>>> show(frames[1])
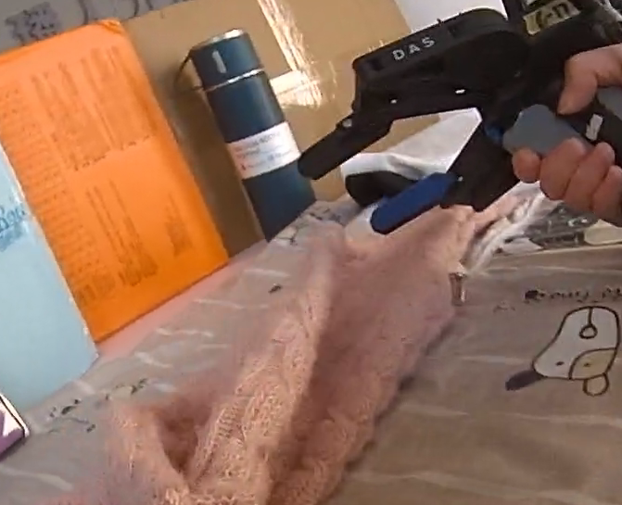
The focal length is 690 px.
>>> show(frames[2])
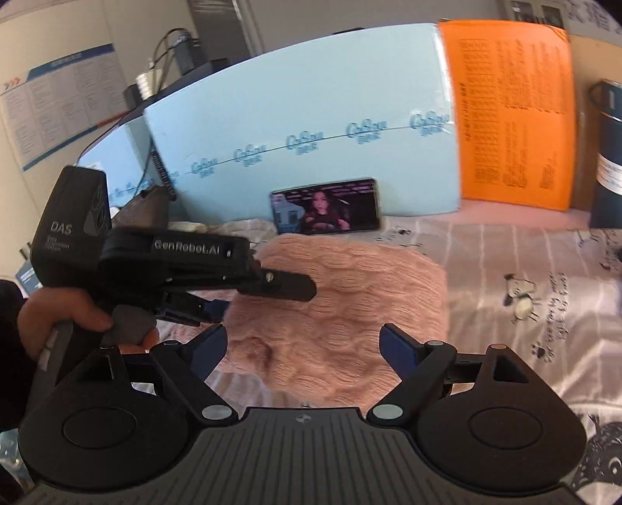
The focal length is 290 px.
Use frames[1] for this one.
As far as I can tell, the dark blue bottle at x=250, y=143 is 0.677 meters from the camera.
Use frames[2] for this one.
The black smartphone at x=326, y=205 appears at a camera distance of 0.415 meters.
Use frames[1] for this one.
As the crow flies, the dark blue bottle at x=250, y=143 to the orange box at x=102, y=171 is 0.146 meters.
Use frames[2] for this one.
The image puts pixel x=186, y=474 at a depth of 0.037 meters.
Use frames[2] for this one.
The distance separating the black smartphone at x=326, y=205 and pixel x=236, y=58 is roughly 3.872 meters.
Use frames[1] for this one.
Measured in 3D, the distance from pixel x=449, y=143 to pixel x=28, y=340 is 0.454 meters.
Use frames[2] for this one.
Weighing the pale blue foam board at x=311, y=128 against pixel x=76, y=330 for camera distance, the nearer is pixel x=76, y=330.
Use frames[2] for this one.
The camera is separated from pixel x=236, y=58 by 3.136 meters.
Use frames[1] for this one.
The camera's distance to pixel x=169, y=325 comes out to 0.561 meters.
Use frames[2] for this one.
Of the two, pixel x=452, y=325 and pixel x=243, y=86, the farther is pixel x=243, y=86.
